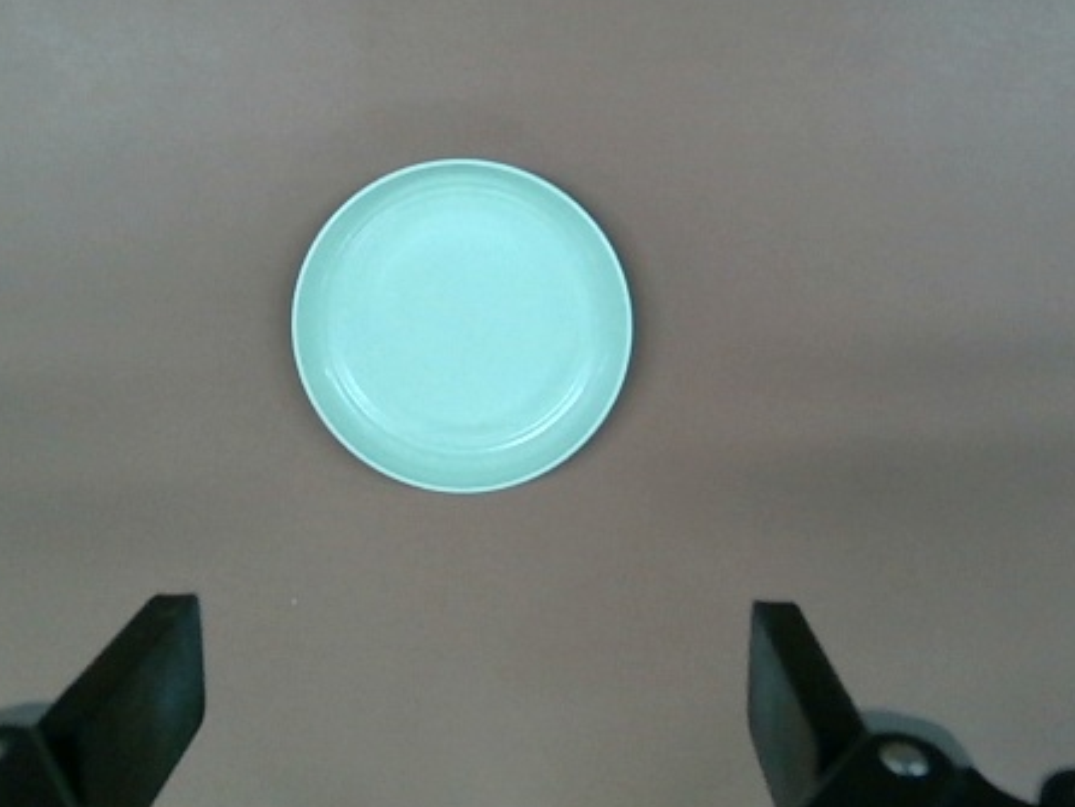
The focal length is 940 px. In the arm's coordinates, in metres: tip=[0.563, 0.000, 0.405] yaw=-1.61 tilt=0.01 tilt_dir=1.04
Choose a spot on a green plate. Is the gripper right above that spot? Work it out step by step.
Green plate: at (461, 302)
Where the gripper would land: (527, 308)
Offset right in the picture ≈ -0.039 m
Offset up in the picture ≈ 0.004 m
Picture right, in the arm's axes = (cos(yaw), sin(yaw)) = (cos(-1.61), sin(-1.61)) = (-0.039, -0.999)
Picture up, in the arm's axes = (-sin(yaw), cos(yaw)) = (0.999, -0.039)
Move = offset right × picture right + offset up × picture up = -0.039 × (-0.039, -0.999) + 0.004 × (0.999, -0.039) = (0.006, 0.039) m
New position = tip + move = (0.563, 0.000) + (0.006, 0.039) = (0.569, 0.039) m
Length of the move = √(0.006² + 0.039²) = 0.039 m
Lined up (within 0.02 m)? 0.039 ≥ 0.02, so no
